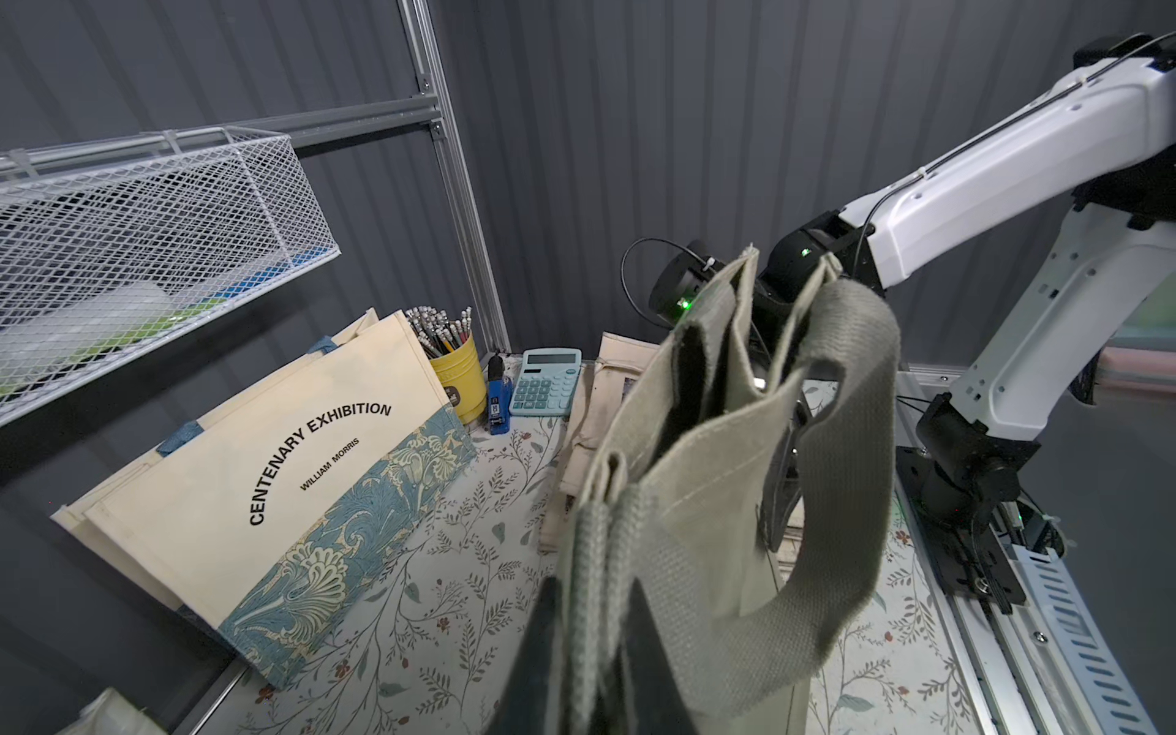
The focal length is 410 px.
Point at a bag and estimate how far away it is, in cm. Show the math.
Pixel: (255, 522)
Endpoints: (221, 405), (352, 601)
Size in the image = sqrt((352 - 221)^2 + (601 - 405)^2) = 236 px
Real size ≈ 25.7 cm
Distance = focal length * real size / size in the image = 410 * 25.7 / 236 = 44.6 cm
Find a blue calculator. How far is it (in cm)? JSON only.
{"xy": [549, 373], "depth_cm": 78.5}
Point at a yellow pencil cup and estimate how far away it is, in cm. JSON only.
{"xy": [459, 371], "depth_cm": 64.5}
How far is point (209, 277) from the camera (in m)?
0.339
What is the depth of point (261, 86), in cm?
45.1
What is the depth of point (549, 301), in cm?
87.4
